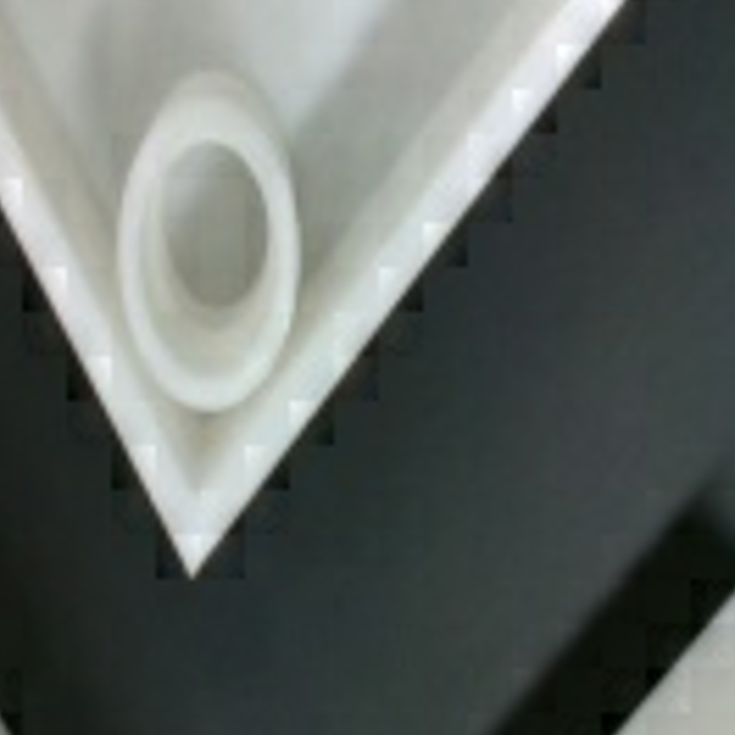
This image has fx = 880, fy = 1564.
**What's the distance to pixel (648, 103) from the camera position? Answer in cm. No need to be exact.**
19 cm

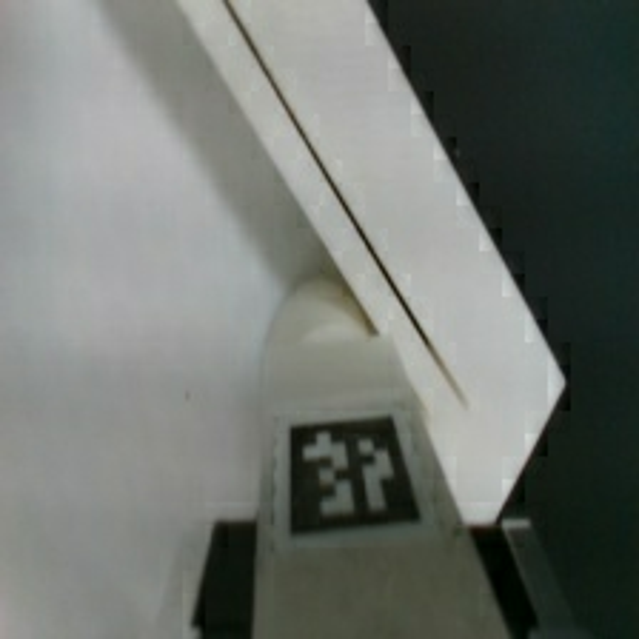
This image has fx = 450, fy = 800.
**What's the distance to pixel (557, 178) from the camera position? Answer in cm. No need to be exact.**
14 cm

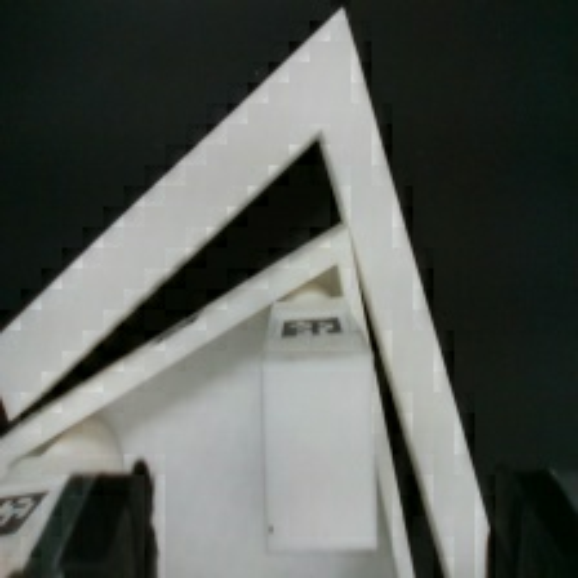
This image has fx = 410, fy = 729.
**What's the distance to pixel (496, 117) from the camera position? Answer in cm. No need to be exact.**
19 cm

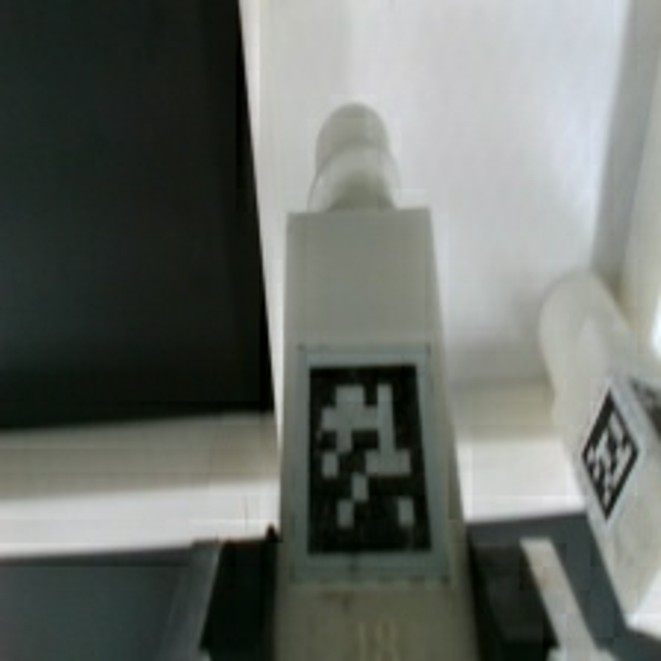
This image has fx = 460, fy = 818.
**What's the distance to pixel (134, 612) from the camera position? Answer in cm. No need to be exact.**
27 cm

